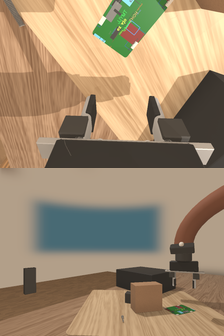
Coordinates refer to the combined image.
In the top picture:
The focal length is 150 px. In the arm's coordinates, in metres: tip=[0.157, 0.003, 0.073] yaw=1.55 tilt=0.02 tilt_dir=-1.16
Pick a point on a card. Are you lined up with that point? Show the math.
Card: at (128, 22)
Going straight down, the gripper lands at: (121, 78)
Offset right in the image ≈ 0.005 m
Offset up in the image ≈ 0.076 m
Image right, in the arm's axes = (cos(yaw), sin(yaw)) = (cos(1.55), sin(1.55)) = (0.021, 1.000)
Image up, in the arm's axes = (-sin(yaw), cos(yaw)) = (-1.000, 0.021)
Move = offset right × image right + offset up × image up = 0.005 × (0.021, 1.000) + 0.076 × (-1.000, 0.021) = (-0.076, 0.007) m
Target = tip + move = (0.157, 0.003) + (-0.076, 0.007) = (0.081, 0.010) m
Length of the move = √((-0.076)² + 0.007²) = 0.076 m
Lined up (within 0.02 m)? 0.076 ≥ 0.02, so no
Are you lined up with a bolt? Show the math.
Bolt: at (14, 12)
Going straight down, the gripper lands at: (121, 78)
Offset right in the image ≈ -0.125 m
Offset up in the image ≈ 0.087 m
Image right, in the arm's axes = (cos(yaw), sin(yaw)) = (cos(1.55), sin(1.55)) = (0.021, 1.000)
Image up, in the arm's axes = (-sin(yaw), cos(yaw)) = (-1.000, 0.021)
Move = offset right × image right + offset up × image up = -0.125 × (0.021, 1.000) + 0.087 × (-1.000, 0.021) = (-0.090, -0.123) m
Target = tip + move = (0.157, 0.003) + (-0.090, -0.123) = (0.067, -0.120) m
Length of the move = √((-0.090)² + (-0.123)²) = 0.152 m
Lined up (within 0.02 m)? 0.152 ≥ 0.02, so no
